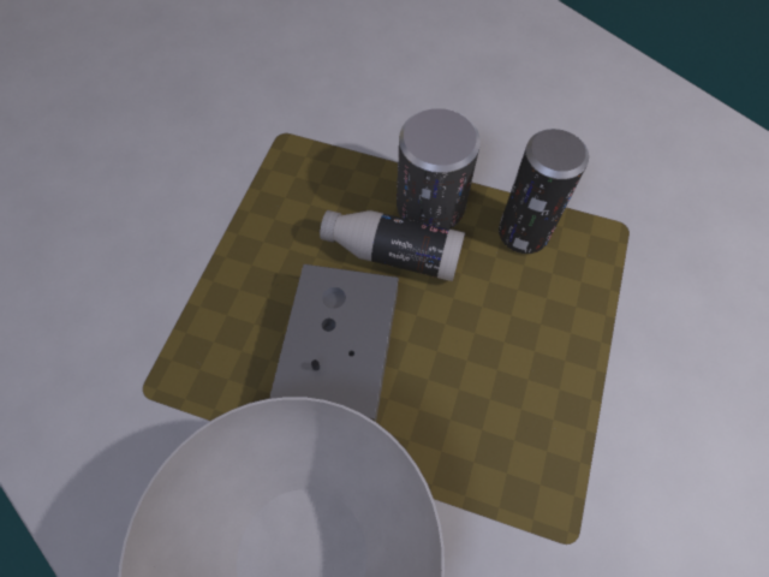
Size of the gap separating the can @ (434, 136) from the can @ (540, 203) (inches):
1.5 in
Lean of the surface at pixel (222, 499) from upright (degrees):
35 degrees
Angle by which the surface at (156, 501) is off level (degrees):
76 degrees
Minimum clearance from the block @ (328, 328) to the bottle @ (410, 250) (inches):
0.7 in
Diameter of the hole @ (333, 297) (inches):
0.9 in
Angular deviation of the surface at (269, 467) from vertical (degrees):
37 degrees
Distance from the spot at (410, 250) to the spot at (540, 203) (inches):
4.9 in
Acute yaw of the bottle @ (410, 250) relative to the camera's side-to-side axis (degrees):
16 degrees
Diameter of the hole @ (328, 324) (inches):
0.5 in
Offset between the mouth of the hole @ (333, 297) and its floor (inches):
0.4 in
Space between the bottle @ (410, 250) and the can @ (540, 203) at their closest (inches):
1.7 in
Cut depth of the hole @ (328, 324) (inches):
0.7 in
